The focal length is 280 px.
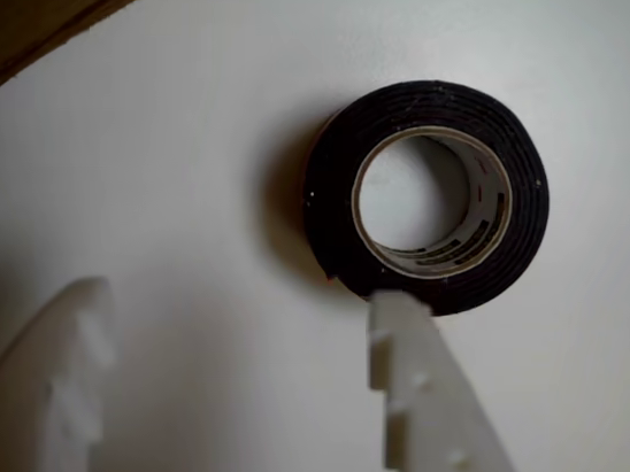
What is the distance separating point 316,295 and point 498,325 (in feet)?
0.388

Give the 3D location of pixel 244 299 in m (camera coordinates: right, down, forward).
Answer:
(-0.043, 0.039, 0.172)

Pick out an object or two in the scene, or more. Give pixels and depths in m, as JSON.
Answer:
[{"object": "roll", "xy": [427, 198], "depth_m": 0.181}]

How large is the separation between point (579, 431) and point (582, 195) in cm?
16.0

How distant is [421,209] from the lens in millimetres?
181

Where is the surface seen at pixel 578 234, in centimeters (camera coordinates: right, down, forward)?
(17.0, -0.1, 17.8)

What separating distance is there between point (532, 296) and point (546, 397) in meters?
0.070

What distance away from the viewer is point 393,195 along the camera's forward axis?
18.0 centimetres

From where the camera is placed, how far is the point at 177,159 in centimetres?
16.5

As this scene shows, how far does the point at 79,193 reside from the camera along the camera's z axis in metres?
0.164

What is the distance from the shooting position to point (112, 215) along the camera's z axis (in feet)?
0.543

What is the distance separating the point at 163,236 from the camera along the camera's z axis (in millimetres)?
167

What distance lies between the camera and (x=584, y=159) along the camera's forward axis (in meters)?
0.175

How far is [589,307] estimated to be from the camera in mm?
181

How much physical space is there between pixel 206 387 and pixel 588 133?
0.942ft
